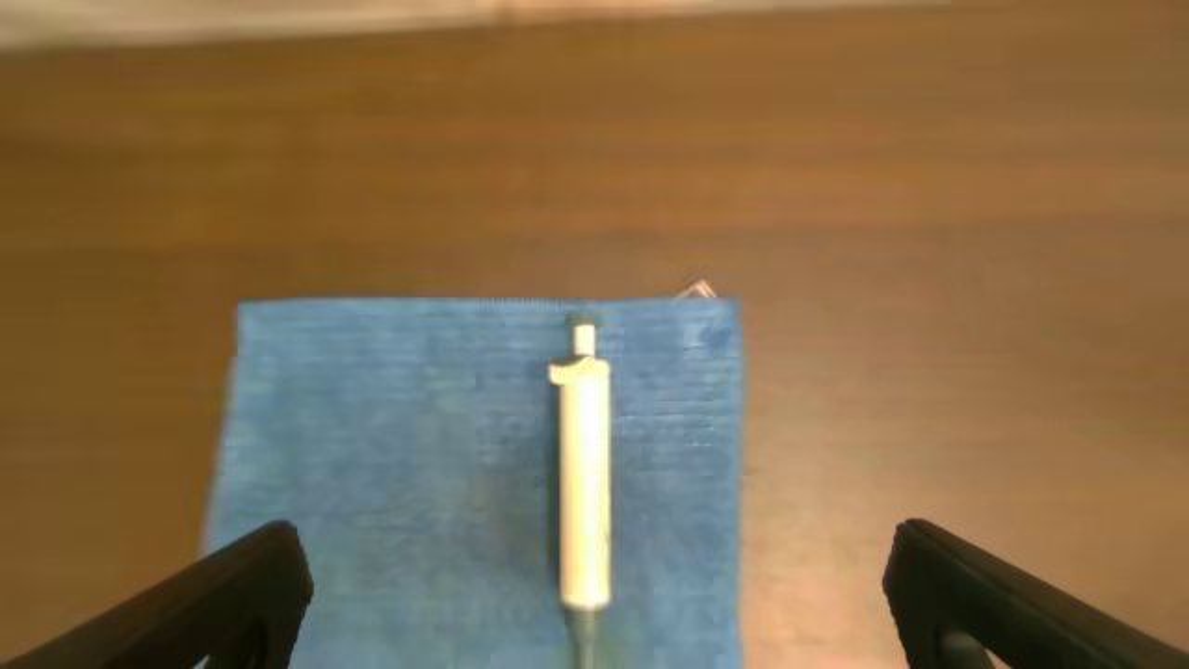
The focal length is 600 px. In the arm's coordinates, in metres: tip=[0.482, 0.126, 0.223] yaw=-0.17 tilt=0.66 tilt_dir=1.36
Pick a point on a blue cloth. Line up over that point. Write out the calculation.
Blue cloth: at (391, 435)
Where the gripper would land: (595, 489)
Error right in the picture ≈ -0.113 m
Error up in the picture ≈ 0.025 m
Picture right, in the arm's axes = (cos(yaw), sin(yaw)) = (cos(-0.17), sin(-0.17)) = (0.986, -0.169)
Picture up, in the arm's axes = (-sin(yaw), cos(yaw)) = (0.169, 0.986)
Move = error right * picture right + error up * picture up = -0.113 * (0.986, -0.169) + 0.025 * (0.169, 0.986) = (-0.107, 0.044) m
Goal = tip + move = (0.482, 0.126) + (-0.107, 0.044) = (0.375, 0.170) m
Distance to move = sqrt((-0.107)^2 + 0.044^2) = 0.116 m
Lined up to begin with (within 0.02 m)? 0.116 >= 0.02, so no
